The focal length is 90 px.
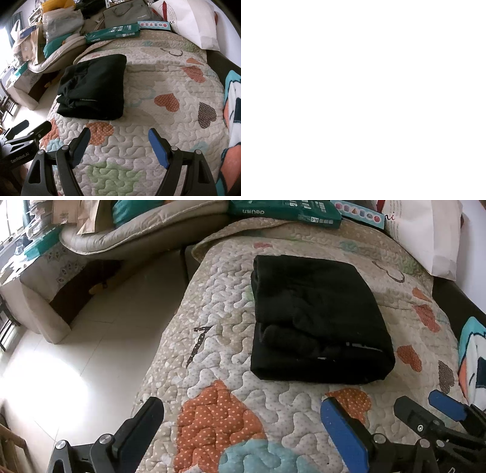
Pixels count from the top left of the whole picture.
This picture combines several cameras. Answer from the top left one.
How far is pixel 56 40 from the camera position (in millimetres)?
425

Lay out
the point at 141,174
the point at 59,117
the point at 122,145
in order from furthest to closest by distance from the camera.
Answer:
the point at 59,117, the point at 122,145, the point at 141,174

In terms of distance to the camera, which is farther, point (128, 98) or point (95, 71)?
point (128, 98)

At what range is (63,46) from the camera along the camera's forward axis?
41.5 centimetres

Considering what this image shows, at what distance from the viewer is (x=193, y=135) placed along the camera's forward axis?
141 millimetres

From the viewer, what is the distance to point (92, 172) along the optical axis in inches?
5.13

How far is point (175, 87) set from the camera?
22.3cm

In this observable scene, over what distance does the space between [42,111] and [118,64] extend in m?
0.994

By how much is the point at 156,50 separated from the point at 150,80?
0.227 m

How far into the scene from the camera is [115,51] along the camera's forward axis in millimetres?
407

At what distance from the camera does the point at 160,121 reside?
0.178 meters

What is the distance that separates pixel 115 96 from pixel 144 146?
107 millimetres

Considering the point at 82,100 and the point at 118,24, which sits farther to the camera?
the point at 118,24

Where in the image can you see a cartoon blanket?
(233, 120)

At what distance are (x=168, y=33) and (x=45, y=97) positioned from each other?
1356mm

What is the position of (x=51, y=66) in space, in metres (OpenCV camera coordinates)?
(-0.476, -0.257, 0.484)

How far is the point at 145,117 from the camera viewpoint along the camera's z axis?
0.189m

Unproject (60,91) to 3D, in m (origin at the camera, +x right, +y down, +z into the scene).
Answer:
(-0.144, -0.030, 0.192)
